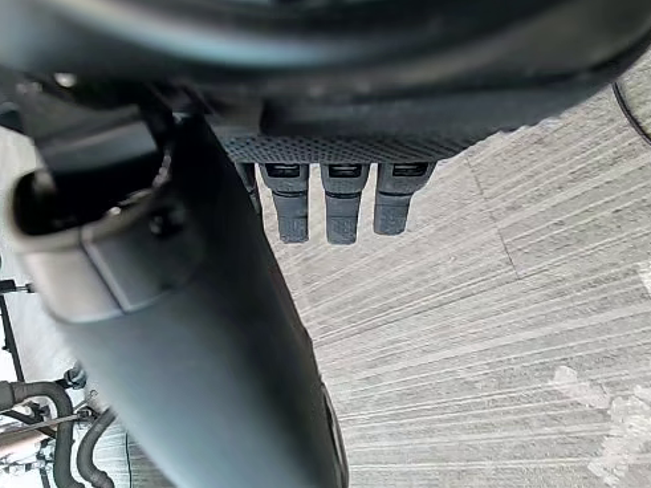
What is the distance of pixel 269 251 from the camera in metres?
0.065

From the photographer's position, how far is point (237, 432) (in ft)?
0.192

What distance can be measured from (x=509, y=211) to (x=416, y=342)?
0.284 metres

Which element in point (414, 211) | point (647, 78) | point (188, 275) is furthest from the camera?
point (414, 211)

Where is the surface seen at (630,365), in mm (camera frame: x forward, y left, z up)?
(535, -410, -164)

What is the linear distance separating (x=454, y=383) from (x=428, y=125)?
0.717 metres

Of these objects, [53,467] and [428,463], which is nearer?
[428,463]

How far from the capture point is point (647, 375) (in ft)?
1.720

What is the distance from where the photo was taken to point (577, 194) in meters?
0.555

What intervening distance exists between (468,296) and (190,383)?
67.0 cm

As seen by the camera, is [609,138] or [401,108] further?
[609,138]

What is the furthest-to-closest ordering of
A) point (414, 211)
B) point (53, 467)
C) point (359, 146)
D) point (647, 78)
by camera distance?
point (53, 467)
point (414, 211)
point (647, 78)
point (359, 146)

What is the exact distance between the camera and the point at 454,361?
2.279 ft

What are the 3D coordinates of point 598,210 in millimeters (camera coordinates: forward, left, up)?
(542, -359, 43)

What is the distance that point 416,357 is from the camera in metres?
0.741

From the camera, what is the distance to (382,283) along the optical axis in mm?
773

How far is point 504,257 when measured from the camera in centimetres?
62.6

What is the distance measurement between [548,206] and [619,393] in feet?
0.906

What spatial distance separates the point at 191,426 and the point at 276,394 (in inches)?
0.52

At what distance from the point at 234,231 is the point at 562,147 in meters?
0.613

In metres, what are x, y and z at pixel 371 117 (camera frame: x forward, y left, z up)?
(0.063, -0.007, 0.019)

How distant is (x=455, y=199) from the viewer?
0.666m

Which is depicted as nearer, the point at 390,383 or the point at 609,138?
the point at 609,138
